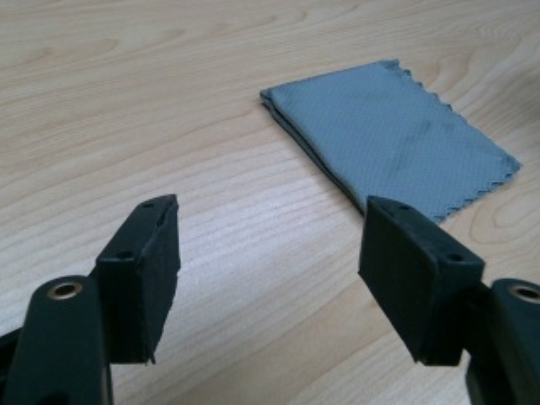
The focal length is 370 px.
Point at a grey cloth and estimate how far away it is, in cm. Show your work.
Position in the image: (399, 151)
Edges: (310, 78), (463, 205)
Span in pixels = √((463 - 310)² + (205 - 78)²) = 199 px
Real span ≈ 11.9 cm
Depth = focal length × real span / span in pixels = 370 × 11.9 / 199 = 22.1 cm
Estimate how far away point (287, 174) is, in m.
0.20
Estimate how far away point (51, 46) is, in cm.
22.9
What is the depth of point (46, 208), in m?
0.16
